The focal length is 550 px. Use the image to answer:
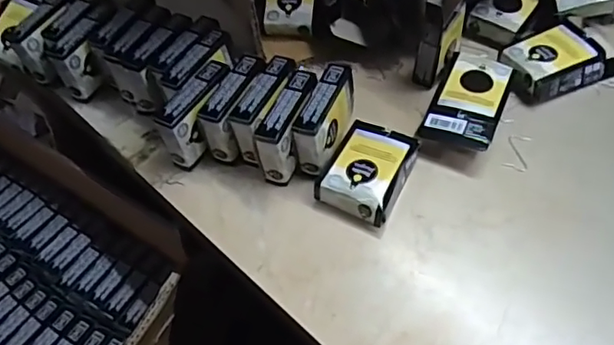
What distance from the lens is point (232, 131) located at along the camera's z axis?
416 millimetres

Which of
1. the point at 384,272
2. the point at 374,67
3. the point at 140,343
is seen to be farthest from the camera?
the point at 374,67

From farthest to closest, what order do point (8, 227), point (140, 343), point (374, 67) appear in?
point (8, 227)
point (374, 67)
point (140, 343)

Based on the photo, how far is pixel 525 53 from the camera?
46.3cm

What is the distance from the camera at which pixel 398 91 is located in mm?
482

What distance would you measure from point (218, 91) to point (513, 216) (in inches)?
9.28

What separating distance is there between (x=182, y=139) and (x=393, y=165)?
160 mm

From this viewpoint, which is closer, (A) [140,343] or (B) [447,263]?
(B) [447,263]

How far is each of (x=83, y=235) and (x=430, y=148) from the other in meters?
0.349

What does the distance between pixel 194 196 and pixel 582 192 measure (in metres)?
0.290

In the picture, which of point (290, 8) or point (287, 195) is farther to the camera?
point (290, 8)

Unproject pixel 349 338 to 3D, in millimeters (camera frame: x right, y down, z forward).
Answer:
(27, 106, 349)

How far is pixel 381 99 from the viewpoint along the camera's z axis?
47.6 centimetres

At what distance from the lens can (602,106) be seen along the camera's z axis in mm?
450

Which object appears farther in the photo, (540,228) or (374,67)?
(374,67)

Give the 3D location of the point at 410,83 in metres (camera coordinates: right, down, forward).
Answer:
(0.092, -0.078, 0.485)

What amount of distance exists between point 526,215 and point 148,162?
0.977 ft

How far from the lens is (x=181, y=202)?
0.426 metres

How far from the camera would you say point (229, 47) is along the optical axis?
0.460 metres

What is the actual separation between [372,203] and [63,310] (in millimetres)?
309

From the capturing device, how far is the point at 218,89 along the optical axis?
417 mm

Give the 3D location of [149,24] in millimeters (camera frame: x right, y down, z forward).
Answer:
(-136, -127, 470)

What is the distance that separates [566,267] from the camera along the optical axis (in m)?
0.369
